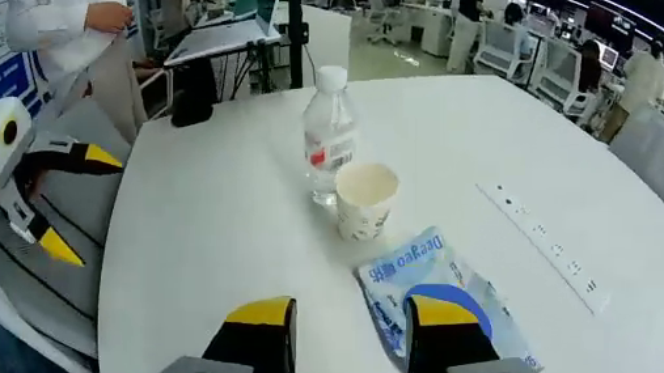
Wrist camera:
Knock the white power strip into the cup: which way does the cup go on camera, right or left? left
If the cup and the white power strip swapped places, which way would the cup have to move across the image, left or right? right
